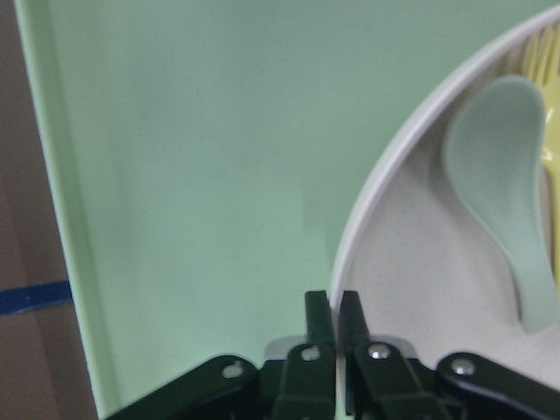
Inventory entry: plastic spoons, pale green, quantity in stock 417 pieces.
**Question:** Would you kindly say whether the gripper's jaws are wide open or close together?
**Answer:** The gripper's jaws are close together, at the rim of the white dish.

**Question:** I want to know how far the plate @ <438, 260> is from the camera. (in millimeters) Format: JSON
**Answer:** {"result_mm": 179}

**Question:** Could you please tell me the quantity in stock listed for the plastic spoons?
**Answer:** The listed quantity in stock is 417 pieces.

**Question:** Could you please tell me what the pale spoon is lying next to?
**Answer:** A yellow fork

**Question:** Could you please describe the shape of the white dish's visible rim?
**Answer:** The visible rim is curved, like part of a circle.

